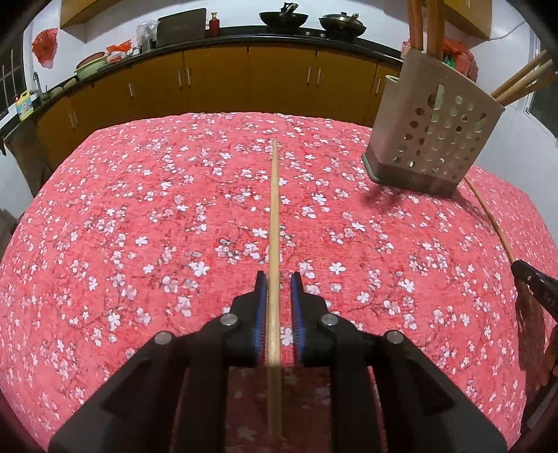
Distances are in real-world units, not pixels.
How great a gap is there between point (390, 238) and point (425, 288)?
0.051m

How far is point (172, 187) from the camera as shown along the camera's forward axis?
0.588ft

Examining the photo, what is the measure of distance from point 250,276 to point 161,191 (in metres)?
0.119

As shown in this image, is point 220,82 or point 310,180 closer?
point 310,180

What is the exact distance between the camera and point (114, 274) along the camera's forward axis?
0.120m

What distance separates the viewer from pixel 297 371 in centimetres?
9.6

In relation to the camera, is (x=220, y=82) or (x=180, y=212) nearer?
(x=180, y=212)

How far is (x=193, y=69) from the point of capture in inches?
35.96

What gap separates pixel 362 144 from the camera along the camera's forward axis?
0.831 ft

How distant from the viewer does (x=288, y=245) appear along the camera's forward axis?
0.148m

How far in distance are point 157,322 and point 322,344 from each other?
97 millimetres

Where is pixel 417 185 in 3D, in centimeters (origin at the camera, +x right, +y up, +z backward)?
(15.6, 4.7, -19.9)

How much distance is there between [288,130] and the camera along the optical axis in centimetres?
25.9

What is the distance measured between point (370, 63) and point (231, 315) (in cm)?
140.0

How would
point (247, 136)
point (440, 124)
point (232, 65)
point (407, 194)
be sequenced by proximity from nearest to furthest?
point (440, 124) → point (407, 194) → point (247, 136) → point (232, 65)

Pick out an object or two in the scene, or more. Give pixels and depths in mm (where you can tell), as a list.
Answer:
- wooden chopstick (274, 216)
- beige perforated utensil holder (432, 139): 154 mm
- table (139, 208): 160 mm

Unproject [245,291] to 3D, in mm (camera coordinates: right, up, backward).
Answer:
(-20, -39, -125)

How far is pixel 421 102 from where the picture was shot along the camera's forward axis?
12.8 cm
